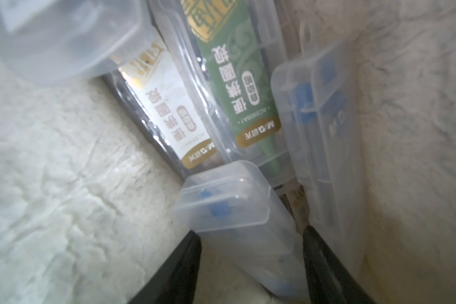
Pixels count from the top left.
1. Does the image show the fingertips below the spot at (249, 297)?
No.
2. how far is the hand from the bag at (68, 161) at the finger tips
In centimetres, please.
About 8.7 cm from the bag at (68, 161).
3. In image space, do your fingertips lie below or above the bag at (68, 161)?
The fingertips appear below the bag at (68, 161) in the photo.
